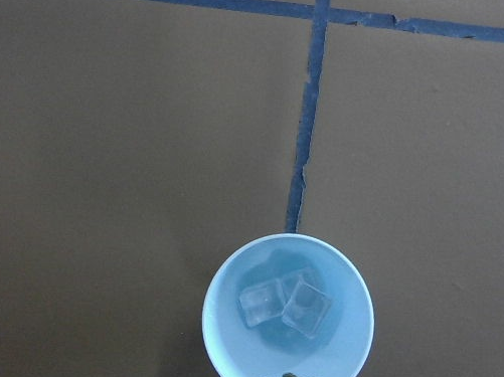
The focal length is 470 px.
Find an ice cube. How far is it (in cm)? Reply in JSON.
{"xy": [305, 310], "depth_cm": 27.4}
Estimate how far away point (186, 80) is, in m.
0.31
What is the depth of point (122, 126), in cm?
30.6
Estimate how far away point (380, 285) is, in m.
0.29
